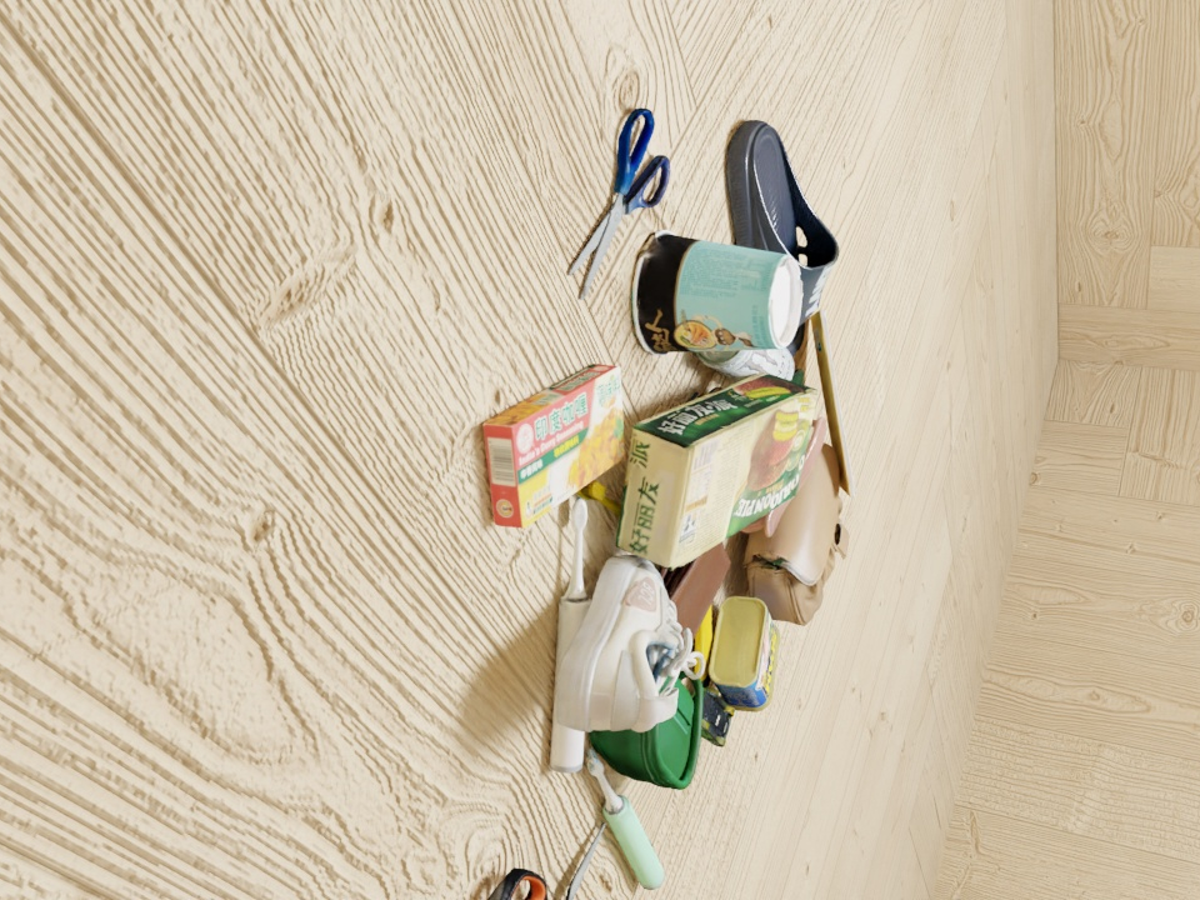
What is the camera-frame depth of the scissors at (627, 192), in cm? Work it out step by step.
Opposite edges: (652, 113), (583, 299)
Physical span across the line of sight ≈ 15.6 cm
Apparent span = √((652 − 583)² + (299 − 113)²) = 198 px
Focal length ≈ 1150 px
Distance from the camera = focal length × physical span / apparent span = 1150 × 15.6 / 198 = 90.6 cm
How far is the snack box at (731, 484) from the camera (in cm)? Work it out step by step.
Opposite edges: (622, 503), (817, 420)
Physical span across the line of sight ≈ 18.8 cm
Apparent span = √((817 − 622)² + (503 − 420)²) = 212 px
Distance from the camera = focal length × physical span / apparent span = 1150 × 18.8 / 212 = 102.0 cm
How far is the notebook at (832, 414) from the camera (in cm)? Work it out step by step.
Opposite edges: (814, 313), (845, 493)
Physical span across the line of sight ≈ 20.9 cm
Apparent span = √((845 − 814)² + (493 − 313)²) = 183 px
Distance from the camera = focal length × physical span / apparent span = 1150 × 20.9 / 183 = 131.3 cm
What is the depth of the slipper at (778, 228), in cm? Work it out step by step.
Opposite edges: (729, 139), (818, 304)
Physical span across the line of sight ≈ 19.1 cm
Apparent span = √((818 − 729)² + (304 − 139)²) = 187 px
Distance from the camera = focal length × physical span / apparent span = 1150 × 19.1 / 187 = 117.5 cm
